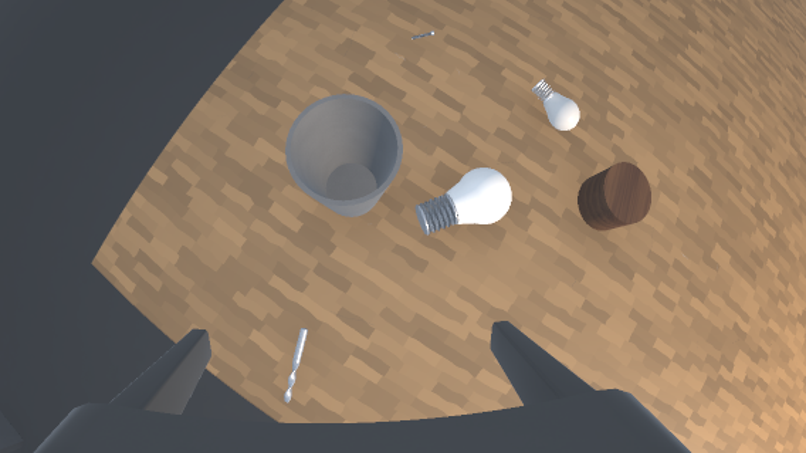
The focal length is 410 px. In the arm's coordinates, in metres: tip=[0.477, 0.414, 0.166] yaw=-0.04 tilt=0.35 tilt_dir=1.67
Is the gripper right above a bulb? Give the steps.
Bulb: pixel (467, 202)
Going straight down, the gripper lands at: (361, 307)
Offset right in the image ≈ 0.082 m
Offset up in the image ≈ 0.076 m
Image right, in the arm's axes = (cos(yaw), sin(yaw)) = (cos(-0.04), sin(-0.04)) = (0.999, -0.040)
Image up, in the arm's axes = (-sin(yaw), cos(yaw)) = (0.040, 0.999)
Move = offset right * image right + offset up * image up = 0.082 * (0.999, -0.040) + 0.076 * (0.040, 0.999) = (0.085, 0.073) m
Target = tip + move = (0.477, 0.414) + (0.085, 0.073) = (0.562, 0.487) m
Length of the move = sqrt(0.085^2 + 0.073^2) = 0.112 m
Lined up (within 0.02 m)? 0.112 >= 0.02, so no
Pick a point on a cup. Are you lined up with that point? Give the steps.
Cup: pixel (344, 152)
Going straight down, the gripper lands at: (361, 307)
Offset right in the image ≈ -0.010 m
Offset up in the image ≈ 0.121 m
Image right, in the arm's axes = (cos(yaw), sin(yaw)) = (cos(-0.04), sin(-0.04)) = (0.999, -0.040)
Image up, in the arm's axes = (-sin(yaw), cos(yaw)) = (0.040, 0.999)
Move = offset right * image right + offset up * image up = -0.010 * (0.999, -0.040) + 0.121 * (0.040, 0.999) = (-0.005, 0.121) m
Target = tip + move = (0.477, 0.414) + (-0.005, 0.121) = (0.472, 0.535) m
Length of the move = sqrt((-0.005)^2 + 0.121^2) = 0.121 m
Lined up (within 0.02 m)? 0.121 >= 0.02, so no
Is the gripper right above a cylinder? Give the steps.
Cylinder: pixel (615, 198)
Going straight down, the gripper lands at: (361, 307)
Offset right in the image ≈ 0.208 m
Offset up in the image ≈ 0.073 m
Image right, in the arm's axes = (cos(yaw), sin(yaw)) = (cos(-0.04), sin(-0.04)) = (0.999, -0.040)
Image up, in the arm's axes = (-sin(yaw), cos(yaw)) = (0.040, 0.999)
Move = offset right * image right + offset up * image up = 0.208 * (0.999, -0.040) + 0.073 * (0.040, 0.999) = (0.211, 0.065) m
Target = tip + move = (0.477, 0.414) + (0.211, 0.065) = (0.688, 0.479) m
Length of the move = sqrt(0.211^2 + 0.065^2) = 0.221 m
Lined up (within 0.02 m)? 0.221 >= 0.02, so no
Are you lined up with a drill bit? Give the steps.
Drill bit: pixel (295, 362)
Going straight down, the gripper lands at: (361, 307)
Offset right in the image ≈ -0.053 m
Offset up in the image ≈ -0.045 m
Image right, in the arm's axes = (cos(yaw), sin(yaw)) = (cos(-0.04), sin(-0.04)) = (0.999, -0.040)
Image up, in the arm's axes = (-sin(yaw), cos(yaw)) = (0.040, 0.999)
Move = offset right * image right + offset up * image up = -0.053 * (0.999, -0.040) + (-0.045) * (0.040, 0.999) = (-0.055, -0.043) m
Target = tip + move = (0.477, 0.414) + (-0.055, -0.043) = (0.422, 0.371) m
Length of the move = sqrt((-0.055)^2 + (-0.043)^2) = 0.070 m
Lined up (within 0.02 m)? 0.070 >= 0.02, so no
